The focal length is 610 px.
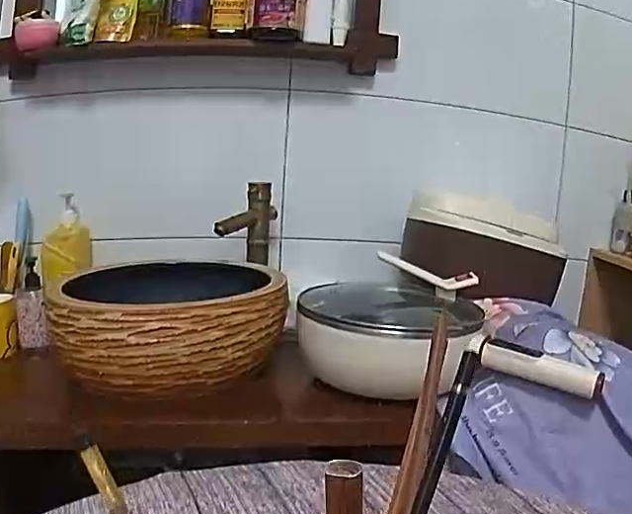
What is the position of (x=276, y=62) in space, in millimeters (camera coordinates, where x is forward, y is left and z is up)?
(1156, 78, 387)

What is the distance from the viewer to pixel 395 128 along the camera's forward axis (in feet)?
3.955

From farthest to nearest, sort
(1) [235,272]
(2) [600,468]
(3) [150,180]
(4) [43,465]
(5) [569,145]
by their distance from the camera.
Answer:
(5) [569,145] → (3) [150,180] → (1) [235,272] → (4) [43,465] → (2) [600,468]

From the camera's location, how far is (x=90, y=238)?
44.62 inches

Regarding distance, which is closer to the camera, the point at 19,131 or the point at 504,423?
the point at 504,423

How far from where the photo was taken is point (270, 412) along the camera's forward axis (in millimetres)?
789

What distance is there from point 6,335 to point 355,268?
0.693 m

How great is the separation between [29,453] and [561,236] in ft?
3.783

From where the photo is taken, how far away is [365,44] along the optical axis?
3.653 feet

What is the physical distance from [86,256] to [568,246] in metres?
1.021

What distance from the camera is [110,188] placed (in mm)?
1149

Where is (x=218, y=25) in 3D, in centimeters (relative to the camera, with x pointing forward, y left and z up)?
(105.3, 17.7, 43.4)

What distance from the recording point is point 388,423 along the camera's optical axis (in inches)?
31.04

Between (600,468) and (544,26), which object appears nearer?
(600,468)

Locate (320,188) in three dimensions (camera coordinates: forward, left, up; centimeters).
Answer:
(120.5, -0.8, 13.8)

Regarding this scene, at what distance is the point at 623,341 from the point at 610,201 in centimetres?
33.3

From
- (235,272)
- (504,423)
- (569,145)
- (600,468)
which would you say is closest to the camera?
(600,468)

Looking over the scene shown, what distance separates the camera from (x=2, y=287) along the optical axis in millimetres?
1091

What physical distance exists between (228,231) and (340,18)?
457mm

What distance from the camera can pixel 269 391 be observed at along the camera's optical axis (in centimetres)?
86.6

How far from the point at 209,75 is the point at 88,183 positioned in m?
0.312

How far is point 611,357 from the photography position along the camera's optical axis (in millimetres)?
834

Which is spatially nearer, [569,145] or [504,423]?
[504,423]
